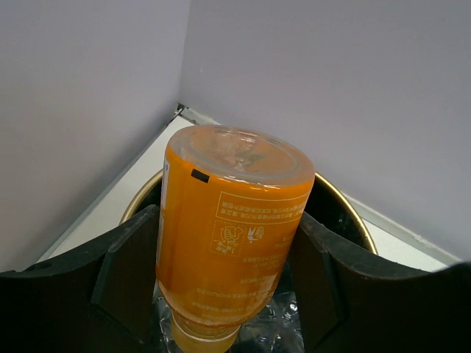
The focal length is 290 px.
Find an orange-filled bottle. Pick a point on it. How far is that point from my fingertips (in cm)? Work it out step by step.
Where the fingertips would meet: pixel (226, 212), depth ≈ 14.9 cm
Orange-filled bottle: pixel (238, 185), depth ≈ 9.2 cm
Ahead = object depth - fingertip depth = 9.2 - 14.9 = -5.7 cm
Right of the fingertips ≈ 0.6 cm
Down from the fingertips ≈ -1.5 cm
Distance = √(ahead² + right² + down²) = √((-5.7)² + 0.6² + (-1.5)²) = 5.9 cm
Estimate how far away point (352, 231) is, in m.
0.277
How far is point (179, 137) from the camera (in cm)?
11.6
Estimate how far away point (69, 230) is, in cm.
46.3
